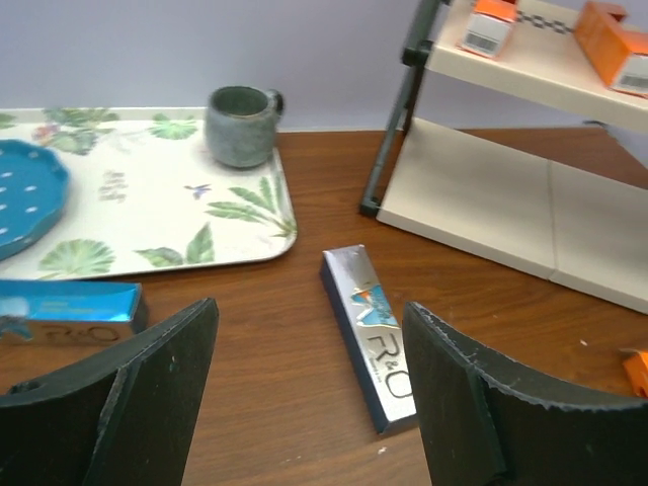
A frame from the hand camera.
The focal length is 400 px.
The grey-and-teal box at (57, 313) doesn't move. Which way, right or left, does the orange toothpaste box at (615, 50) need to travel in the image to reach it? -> left
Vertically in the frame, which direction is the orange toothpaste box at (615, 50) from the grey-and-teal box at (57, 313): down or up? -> up
